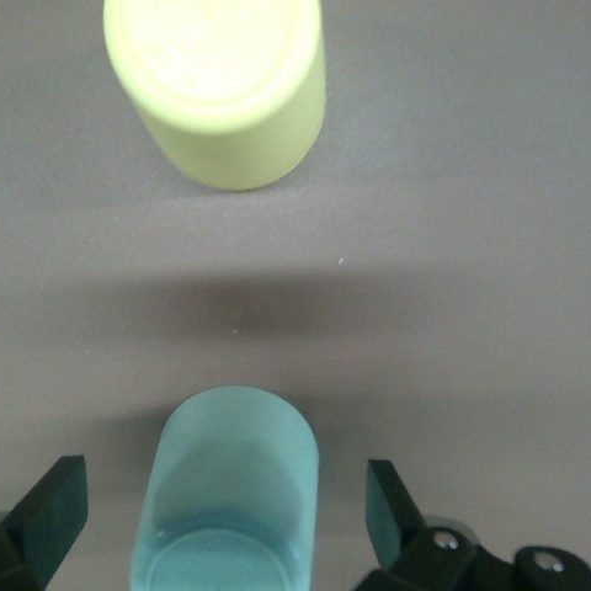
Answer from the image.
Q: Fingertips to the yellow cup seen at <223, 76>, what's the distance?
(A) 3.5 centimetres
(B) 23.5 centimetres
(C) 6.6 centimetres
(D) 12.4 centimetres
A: (D) 12.4 centimetres
